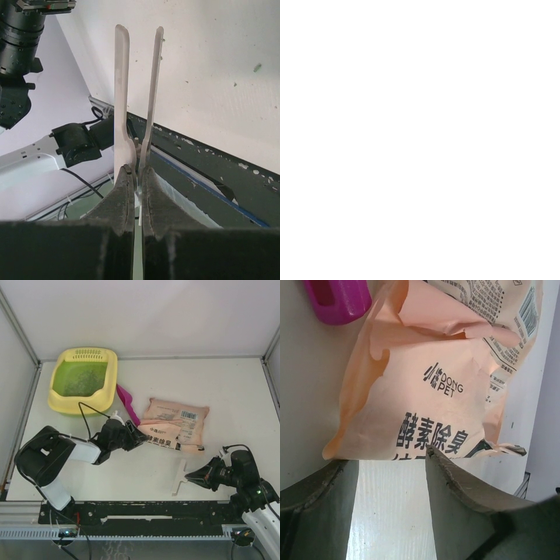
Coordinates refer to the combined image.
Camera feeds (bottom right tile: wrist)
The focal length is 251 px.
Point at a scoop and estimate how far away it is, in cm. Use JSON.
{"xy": [337, 297], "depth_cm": 10.3}
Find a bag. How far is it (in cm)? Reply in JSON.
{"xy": [424, 396], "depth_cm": 15.8}
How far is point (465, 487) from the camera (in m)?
0.084
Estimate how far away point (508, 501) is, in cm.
6.7
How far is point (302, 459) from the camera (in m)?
0.126
